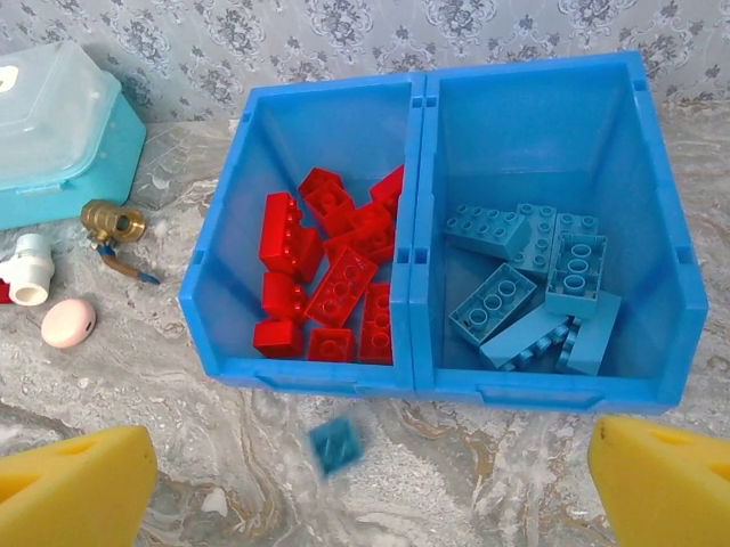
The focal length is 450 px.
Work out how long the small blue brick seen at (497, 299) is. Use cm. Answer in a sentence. The true length of the small blue brick seen at (497, 299), not its pixel size, is 7 cm.
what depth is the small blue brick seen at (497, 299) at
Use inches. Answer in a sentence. Measured from the camera, the small blue brick seen at (497, 299) is 13 in away.
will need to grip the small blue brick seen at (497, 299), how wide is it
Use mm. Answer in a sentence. Width-wise, the small blue brick seen at (497, 299) comes in at 34 mm.
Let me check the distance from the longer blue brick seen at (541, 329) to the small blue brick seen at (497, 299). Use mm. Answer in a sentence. From the longer blue brick seen at (541, 329) to the small blue brick seen at (497, 299) it is 40 mm.
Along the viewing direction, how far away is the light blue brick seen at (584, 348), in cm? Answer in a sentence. Measured from the camera, the light blue brick seen at (584, 348) is 30 cm away.
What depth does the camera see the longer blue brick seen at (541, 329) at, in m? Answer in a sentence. Relative to the camera, the longer blue brick seen at (541, 329) sits at a depth of 0.31 m.
